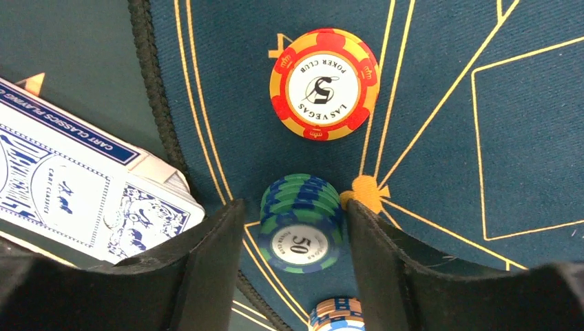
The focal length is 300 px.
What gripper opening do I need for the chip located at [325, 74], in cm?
4.0 cm.
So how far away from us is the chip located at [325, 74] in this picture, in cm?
10.8 cm.
